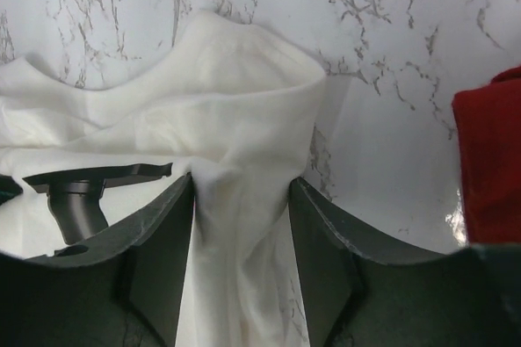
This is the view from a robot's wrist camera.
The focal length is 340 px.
<question>4.2 cm forward along the gripper axis — would that still leave it short of the cloth located at [226, 107]? True or false?</question>
<answer>False.</answer>
<question>State the lateral offset of the cloth located at [226, 107] with respect to the gripper tips. [cm]</question>
<answer>Left 0.6 cm.</answer>
